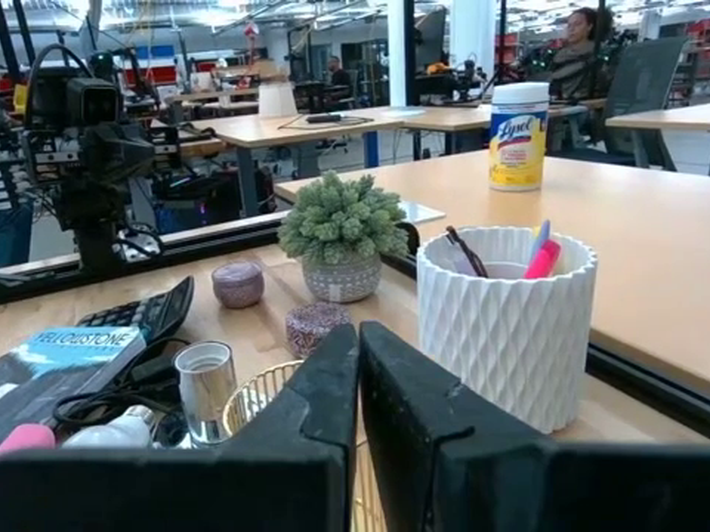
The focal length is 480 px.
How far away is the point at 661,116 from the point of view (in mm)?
2025

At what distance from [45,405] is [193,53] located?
14.382ft

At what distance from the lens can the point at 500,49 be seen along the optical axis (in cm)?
351.8

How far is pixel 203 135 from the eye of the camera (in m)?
2.074

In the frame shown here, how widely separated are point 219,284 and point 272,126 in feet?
5.995

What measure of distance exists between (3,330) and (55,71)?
1.021 feet

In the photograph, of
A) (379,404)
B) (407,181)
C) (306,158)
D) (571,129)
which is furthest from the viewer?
(571,129)

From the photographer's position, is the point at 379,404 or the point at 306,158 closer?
the point at 379,404

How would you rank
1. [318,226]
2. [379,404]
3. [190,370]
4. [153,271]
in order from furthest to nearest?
[153,271]
[318,226]
[190,370]
[379,404]

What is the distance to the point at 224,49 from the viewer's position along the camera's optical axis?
13.834 ft

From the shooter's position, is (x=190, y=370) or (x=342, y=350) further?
(x=190, y=370)

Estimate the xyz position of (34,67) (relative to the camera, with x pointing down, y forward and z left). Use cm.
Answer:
(-22.6, 51.3, 36.3)

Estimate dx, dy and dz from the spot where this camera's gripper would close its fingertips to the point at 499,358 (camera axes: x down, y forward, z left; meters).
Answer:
(0.040, 0.202, -0.089)

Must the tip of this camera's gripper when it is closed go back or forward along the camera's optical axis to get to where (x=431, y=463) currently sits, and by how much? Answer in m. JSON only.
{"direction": "back", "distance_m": 0.049}

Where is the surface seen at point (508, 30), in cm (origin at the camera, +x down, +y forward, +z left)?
(-182.6, 380.6, -117.6)

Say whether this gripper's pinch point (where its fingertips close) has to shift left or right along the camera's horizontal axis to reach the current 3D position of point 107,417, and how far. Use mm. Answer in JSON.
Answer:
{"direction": "left", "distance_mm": 188}

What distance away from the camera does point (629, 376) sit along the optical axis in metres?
0.387

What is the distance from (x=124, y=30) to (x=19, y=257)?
104.25 inches

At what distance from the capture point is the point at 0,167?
1.718 meters

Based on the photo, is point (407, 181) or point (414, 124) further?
point (414, 124)

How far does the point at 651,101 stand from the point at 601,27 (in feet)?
2.620

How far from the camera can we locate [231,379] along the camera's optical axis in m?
0.320

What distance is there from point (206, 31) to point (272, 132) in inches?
106.19

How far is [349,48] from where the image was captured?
464.5 cm

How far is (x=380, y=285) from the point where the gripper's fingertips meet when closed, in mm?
484

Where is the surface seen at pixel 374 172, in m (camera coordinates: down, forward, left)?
(-0.252, 1.300, -0.051)

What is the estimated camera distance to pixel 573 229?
0.757 metres
